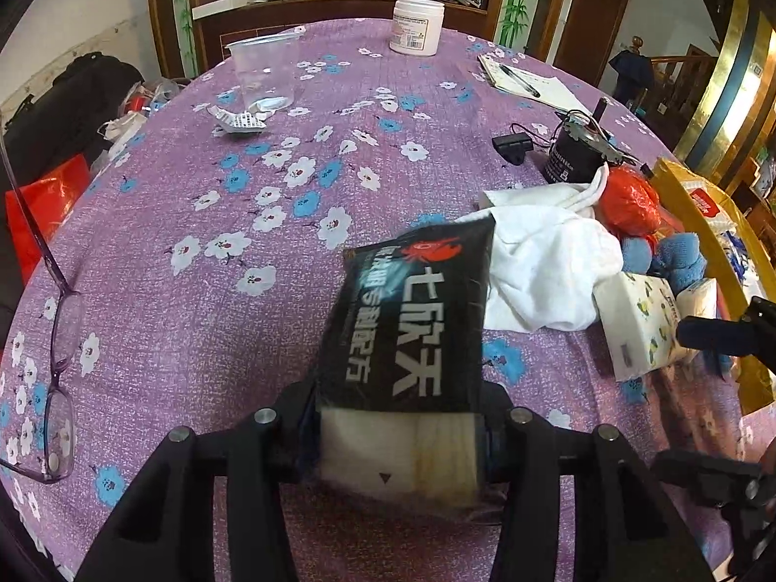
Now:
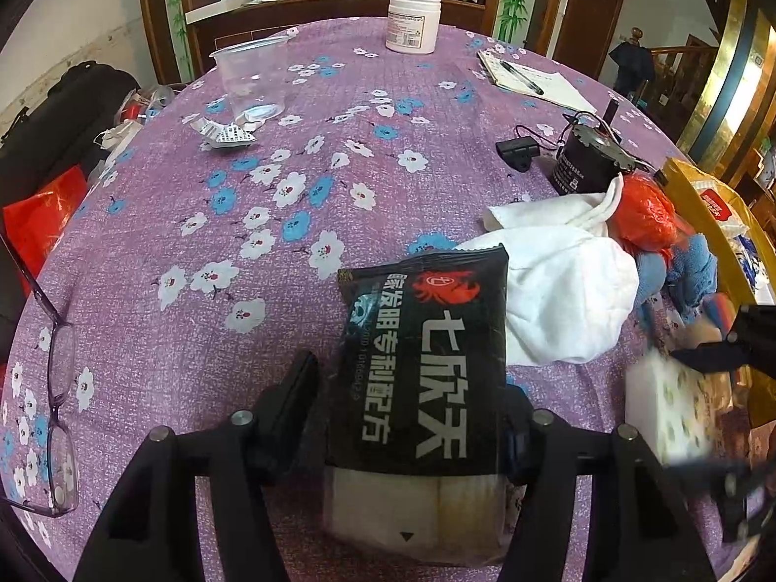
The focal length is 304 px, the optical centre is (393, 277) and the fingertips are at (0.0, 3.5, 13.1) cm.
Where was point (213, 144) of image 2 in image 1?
[226, 129]
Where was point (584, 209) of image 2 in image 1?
[571, 194]
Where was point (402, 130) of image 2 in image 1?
[404, 124]
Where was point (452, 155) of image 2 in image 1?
[451, 147]
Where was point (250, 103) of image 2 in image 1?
[260, 95]
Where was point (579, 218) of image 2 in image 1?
[566, 202]
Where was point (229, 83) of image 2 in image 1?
[242, 75]
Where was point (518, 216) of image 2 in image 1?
[510, 199]
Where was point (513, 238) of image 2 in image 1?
[504, 214]
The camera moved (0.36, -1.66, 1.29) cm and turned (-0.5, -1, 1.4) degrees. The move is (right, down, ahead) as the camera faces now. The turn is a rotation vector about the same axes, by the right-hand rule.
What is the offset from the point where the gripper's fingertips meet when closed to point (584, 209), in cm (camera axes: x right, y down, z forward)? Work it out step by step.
Same point in image 1: (571, 194)
Lens distortion: too large to triangulate
Estimated depth ≈ 14.0 cm
Right of the camera ≈ 10.5 cm
Down from the camera ≈ -3.7 cm
From the fingertips = (right, down, depth) - fingertips = (10.5, -3.7, 14.0) - (0.0, 3.5, 13.1) = (10.5, -7.2, 0.9) cm
Is that point where the fingertips would close? no
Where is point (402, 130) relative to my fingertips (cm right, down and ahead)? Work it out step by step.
Same point in image 1: (404, 124)
Lens distortion: too large to triangulate
Estimated depth ≈ 23.6 cm
Right of the camera ≈ 0.7 cm
Down from the camera ≈ -12.5 cm
From the fingertips = (right, down, depth) - fingertips = (0.7, -12.5, 23.6) - (0.0, 3.5, 13.1) = (0.7, -16.0, 10.5) cm
Is that point where the fingertips would close? no
